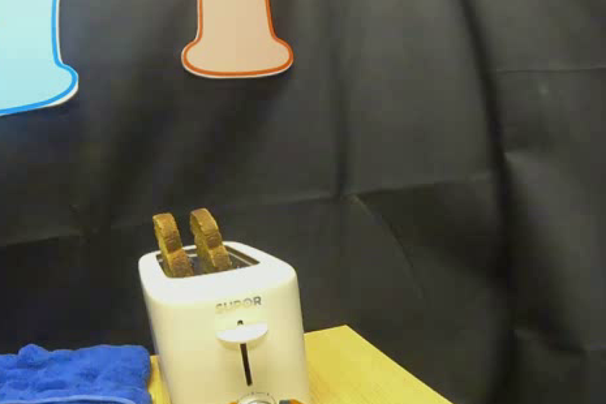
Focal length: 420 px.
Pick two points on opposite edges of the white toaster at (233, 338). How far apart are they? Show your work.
Real size ≈ 11.8 cm
Opposite edges: (155, 349), (302, 330)
Apparent size = √((302 − 155)² + (349 − 330)²) = 148 px
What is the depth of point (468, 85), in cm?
47.2
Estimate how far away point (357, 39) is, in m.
0.56
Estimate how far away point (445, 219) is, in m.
0.51
